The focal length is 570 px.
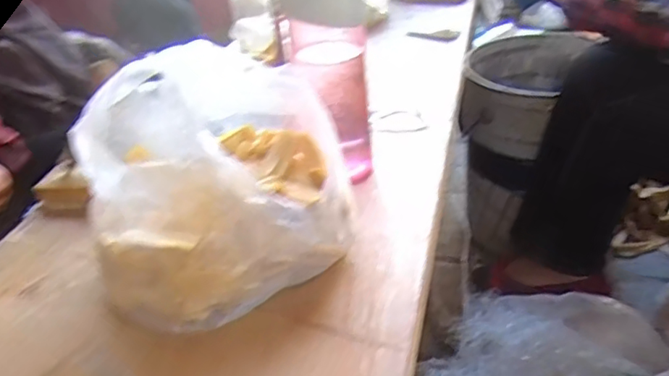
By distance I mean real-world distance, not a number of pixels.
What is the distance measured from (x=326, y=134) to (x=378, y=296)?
0.415 ft

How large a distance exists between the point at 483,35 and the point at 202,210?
1607 millimetres

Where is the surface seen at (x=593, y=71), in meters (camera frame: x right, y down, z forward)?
(0.345, -0.156, 0.763)

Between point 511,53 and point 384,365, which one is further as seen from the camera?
point 511,53

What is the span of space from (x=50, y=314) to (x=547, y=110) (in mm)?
775

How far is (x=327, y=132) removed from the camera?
1.431 feet

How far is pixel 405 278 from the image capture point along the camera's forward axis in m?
0.43

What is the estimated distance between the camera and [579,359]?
78.4 centimetres

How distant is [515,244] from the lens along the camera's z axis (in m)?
1.11

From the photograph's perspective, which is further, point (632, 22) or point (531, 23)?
point (531, 23)

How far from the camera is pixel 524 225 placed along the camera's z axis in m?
1.08

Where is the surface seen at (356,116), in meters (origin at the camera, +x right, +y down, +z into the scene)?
(0.021, -0.068, 0.538)

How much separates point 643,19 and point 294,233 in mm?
578

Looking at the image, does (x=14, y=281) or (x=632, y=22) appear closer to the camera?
(x=14, y=281)

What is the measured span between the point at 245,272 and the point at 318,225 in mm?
60

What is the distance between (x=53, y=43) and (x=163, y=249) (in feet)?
2.48

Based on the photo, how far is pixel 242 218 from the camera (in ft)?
1.25

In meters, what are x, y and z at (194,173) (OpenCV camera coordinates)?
(-0.091, -0.010, 0.371)

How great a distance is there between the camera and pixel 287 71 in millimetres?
417

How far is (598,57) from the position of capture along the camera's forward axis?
76.7 centimetres

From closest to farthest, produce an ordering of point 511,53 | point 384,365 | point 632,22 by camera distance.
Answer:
point 384,365 < point 632,22 < point 511,53

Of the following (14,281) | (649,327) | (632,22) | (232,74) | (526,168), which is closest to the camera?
(232,74)

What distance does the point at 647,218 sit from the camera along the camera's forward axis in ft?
3.84
